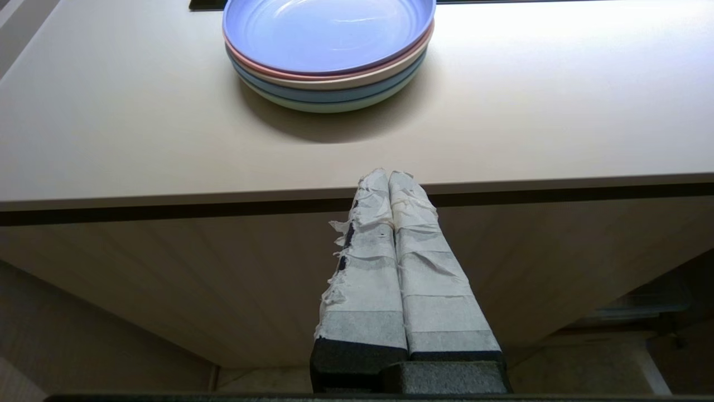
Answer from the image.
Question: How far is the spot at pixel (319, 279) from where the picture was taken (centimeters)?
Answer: 42.4 centimeters

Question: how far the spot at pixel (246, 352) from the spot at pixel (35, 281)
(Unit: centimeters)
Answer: 44.6 centimeters

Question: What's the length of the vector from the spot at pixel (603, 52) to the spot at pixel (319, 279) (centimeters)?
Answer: 36.8 centimeters

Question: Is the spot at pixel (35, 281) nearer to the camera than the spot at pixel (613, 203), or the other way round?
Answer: the spot at pixel (613, 203)

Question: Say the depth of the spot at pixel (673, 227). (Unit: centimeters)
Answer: 35.2 centimeters

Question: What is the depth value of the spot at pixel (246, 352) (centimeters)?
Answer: 77.5 centimeters

